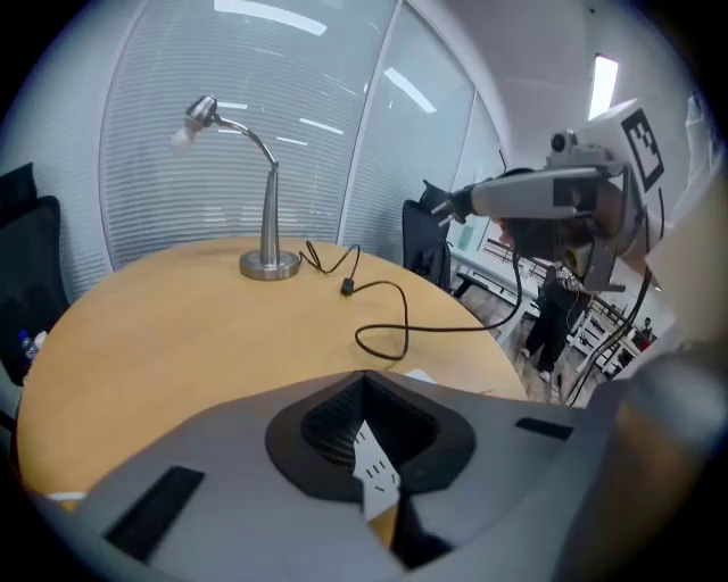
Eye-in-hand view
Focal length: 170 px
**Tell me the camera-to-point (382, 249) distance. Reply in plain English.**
Relative to the camera, point (382, 249) sits at a depth of 1.19 metres.

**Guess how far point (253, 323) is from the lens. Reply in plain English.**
In this image, the depth of point (253, 323) is roughly 0.24 metres.

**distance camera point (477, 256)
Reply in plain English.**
Along the camera's viewing axis, point (477, 256) is 1.55 metres out.

